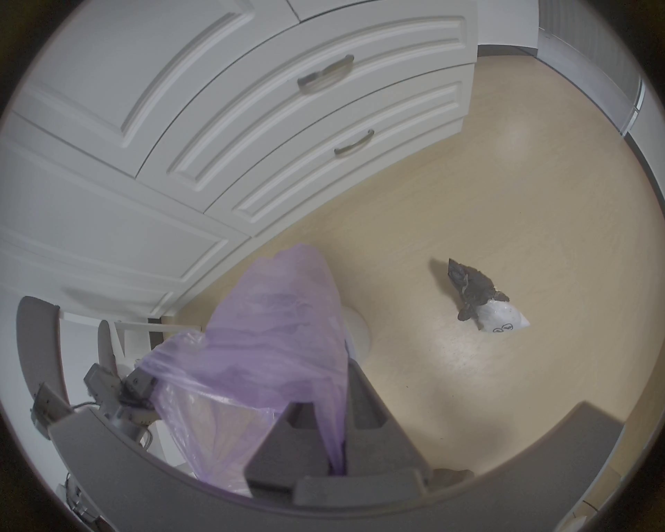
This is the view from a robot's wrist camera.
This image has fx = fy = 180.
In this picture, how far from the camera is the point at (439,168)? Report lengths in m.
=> ~0.455 meters
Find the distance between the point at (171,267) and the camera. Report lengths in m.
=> ~0.477 meters
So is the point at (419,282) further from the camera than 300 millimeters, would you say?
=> yep
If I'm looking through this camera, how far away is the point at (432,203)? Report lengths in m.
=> ~0.444 meters
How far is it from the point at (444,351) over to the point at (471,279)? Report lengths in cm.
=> ~19.0 centimeters
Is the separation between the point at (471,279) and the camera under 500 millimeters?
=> yep
